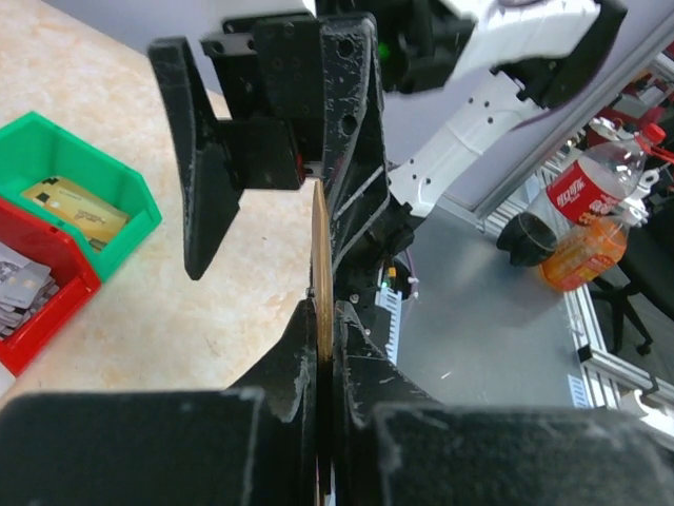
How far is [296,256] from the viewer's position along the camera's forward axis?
671mm

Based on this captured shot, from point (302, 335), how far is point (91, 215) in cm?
50.8

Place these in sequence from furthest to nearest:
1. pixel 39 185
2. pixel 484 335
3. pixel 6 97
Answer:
pixel 484 335 > pixel 6 97 > pixel 39 185

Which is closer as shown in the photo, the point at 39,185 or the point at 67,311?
the point at 67,311

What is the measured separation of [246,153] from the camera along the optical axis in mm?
265

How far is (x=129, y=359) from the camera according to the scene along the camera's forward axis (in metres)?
0.469

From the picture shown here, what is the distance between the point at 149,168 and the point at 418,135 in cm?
50.6

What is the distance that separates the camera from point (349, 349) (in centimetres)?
10.6

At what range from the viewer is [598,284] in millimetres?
2588

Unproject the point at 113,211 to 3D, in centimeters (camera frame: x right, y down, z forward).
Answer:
(-27.5, -5.1, 55.0)

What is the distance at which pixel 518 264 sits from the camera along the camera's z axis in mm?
923

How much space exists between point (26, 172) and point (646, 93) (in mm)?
1115

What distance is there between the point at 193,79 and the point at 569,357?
32.46 inches

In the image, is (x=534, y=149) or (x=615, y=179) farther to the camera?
(x=534, y=149)

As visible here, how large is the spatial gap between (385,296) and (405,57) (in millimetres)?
440

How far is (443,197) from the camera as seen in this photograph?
961 mm

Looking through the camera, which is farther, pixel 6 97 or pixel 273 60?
pixel 6 97

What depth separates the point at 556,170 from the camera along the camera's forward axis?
120.9 cm

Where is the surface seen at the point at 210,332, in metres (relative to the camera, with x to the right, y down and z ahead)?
(-0.150, 0.094, 0.532)

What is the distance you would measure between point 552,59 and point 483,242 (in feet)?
1.628

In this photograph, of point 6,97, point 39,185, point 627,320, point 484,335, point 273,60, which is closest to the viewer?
point 273,60

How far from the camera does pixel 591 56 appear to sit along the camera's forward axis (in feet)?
1.514

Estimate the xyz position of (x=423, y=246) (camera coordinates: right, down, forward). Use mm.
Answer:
(157, -12, 828)
